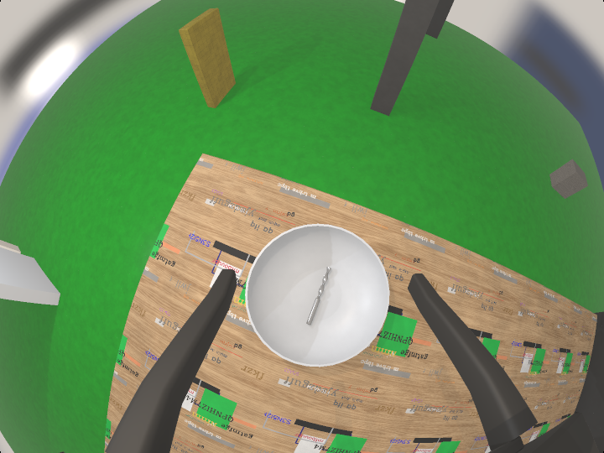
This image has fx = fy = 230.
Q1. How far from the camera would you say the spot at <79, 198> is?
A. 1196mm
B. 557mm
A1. A.

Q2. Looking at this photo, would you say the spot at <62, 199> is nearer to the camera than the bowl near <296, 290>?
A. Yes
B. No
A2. B.

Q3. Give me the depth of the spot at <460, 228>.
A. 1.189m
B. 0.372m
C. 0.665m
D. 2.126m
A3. A.

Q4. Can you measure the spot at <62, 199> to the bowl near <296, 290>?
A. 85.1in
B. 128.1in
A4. A.

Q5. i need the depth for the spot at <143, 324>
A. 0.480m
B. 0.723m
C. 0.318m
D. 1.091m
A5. C.

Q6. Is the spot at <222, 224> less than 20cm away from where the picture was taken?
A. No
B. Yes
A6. A.

